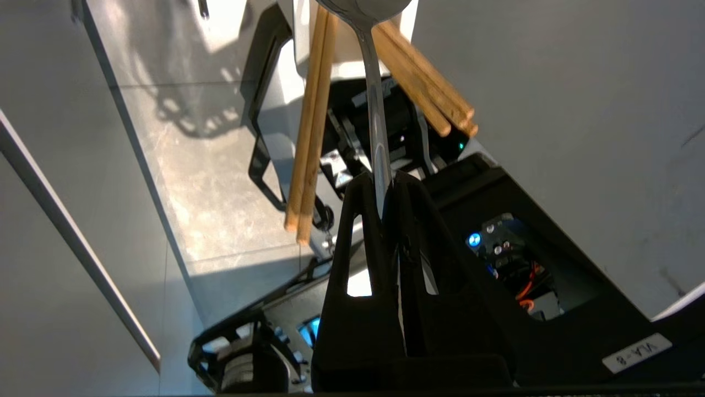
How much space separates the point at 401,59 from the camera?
0.225m

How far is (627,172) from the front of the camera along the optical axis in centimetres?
16.0

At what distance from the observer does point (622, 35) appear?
0.150 metres

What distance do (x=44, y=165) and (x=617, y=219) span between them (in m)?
0.530

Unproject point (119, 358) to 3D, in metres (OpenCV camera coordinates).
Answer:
(-0.343, 0.227, 0.522)

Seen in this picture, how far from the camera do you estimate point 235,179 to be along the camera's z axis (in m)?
1.003

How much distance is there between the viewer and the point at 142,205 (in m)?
0.771

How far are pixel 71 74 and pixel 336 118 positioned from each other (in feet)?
1.426

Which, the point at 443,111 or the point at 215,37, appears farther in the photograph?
the point at 215,37

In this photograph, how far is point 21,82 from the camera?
1.251 ft

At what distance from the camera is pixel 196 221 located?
106.0 cm

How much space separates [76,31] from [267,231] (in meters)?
0.748

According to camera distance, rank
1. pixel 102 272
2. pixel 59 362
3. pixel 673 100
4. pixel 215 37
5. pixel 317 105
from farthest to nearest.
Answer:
1. pixel 215 37
2. pixel 102 272
3. pixel 59 362
4. pixel 317 105
5. pixel 673 100

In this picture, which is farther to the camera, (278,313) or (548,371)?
(278,313)

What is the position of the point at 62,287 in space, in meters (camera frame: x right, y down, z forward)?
(-0.325, 0.093, 0.398)

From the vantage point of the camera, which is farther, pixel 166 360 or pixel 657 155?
pixel 166 360

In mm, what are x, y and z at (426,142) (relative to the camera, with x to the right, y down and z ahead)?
(165, -136, 783)

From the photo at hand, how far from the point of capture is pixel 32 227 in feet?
1.177

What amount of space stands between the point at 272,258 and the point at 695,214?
1.241 meters

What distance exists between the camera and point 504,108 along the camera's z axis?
0.751ft

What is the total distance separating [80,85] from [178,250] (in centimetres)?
67.7

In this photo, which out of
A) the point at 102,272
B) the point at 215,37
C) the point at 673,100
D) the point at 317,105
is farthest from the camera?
the point at 215,37

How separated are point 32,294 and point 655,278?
488mm
